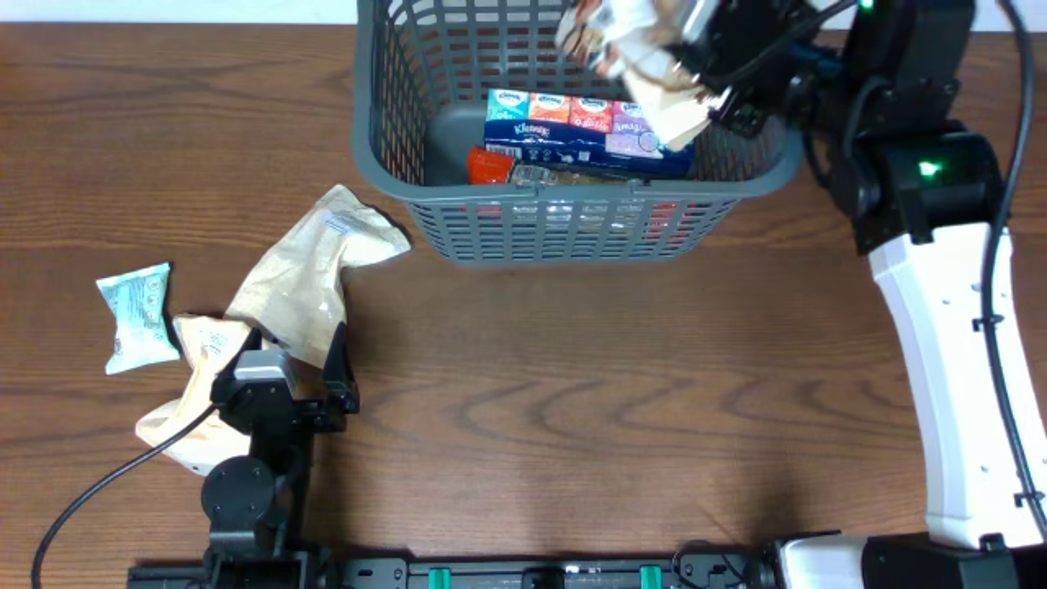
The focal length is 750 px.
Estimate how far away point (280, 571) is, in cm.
63.0
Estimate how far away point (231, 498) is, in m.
0.578
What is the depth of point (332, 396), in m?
0.703
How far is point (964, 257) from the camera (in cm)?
42.6
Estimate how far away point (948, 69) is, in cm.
44.4
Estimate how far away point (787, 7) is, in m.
0.524
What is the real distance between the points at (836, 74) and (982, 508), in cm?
28.6
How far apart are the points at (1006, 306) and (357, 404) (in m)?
0.541
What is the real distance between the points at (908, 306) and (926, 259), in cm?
3.4
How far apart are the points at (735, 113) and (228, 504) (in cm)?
48.7
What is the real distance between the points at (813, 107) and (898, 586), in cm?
31.4
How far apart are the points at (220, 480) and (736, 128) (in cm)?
48.4
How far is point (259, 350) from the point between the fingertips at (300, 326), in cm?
4.7
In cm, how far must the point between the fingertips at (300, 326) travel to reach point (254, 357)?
5.4
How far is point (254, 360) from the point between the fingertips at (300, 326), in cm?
5.6
